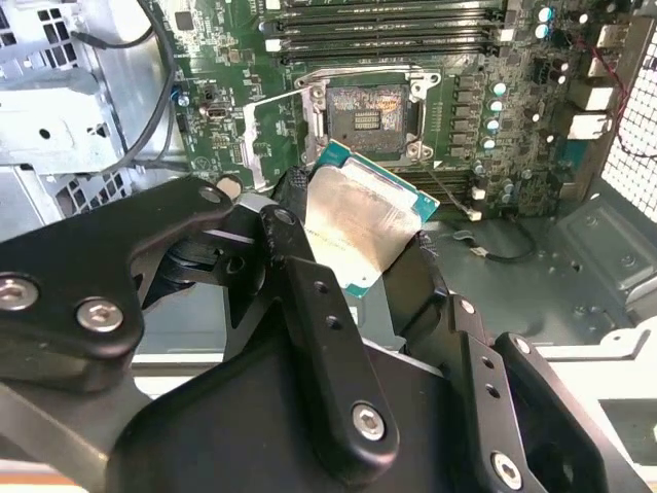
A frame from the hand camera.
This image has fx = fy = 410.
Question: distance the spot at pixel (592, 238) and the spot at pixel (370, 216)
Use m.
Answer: 0.203 meters

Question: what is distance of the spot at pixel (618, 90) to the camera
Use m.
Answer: 0.261 meters

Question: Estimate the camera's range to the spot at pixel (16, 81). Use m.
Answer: 0.224 meters

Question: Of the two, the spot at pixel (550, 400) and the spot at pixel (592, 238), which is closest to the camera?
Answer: the spot at pixel (550, 400)

